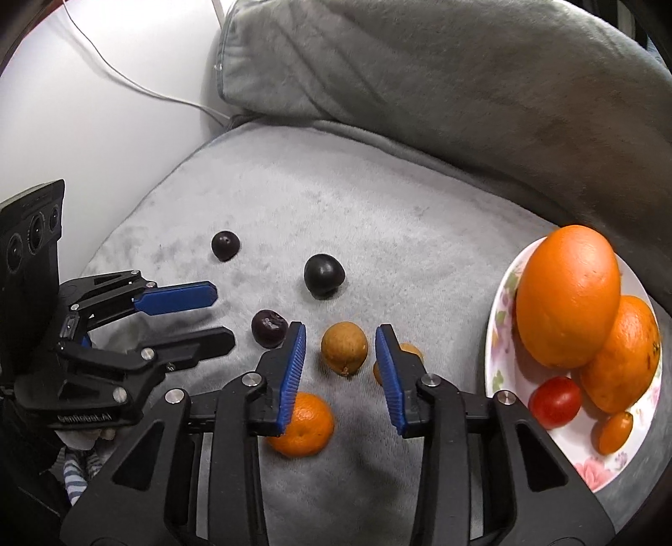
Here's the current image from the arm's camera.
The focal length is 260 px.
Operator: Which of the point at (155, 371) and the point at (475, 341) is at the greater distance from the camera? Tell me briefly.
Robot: Looks like the point at (475, 341).
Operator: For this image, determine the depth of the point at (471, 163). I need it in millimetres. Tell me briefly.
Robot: 207 millimeters.
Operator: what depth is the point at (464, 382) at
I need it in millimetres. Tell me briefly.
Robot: Somewhere near 129 millimeters.
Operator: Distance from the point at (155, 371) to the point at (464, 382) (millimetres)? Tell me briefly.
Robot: approx 167 millimeters
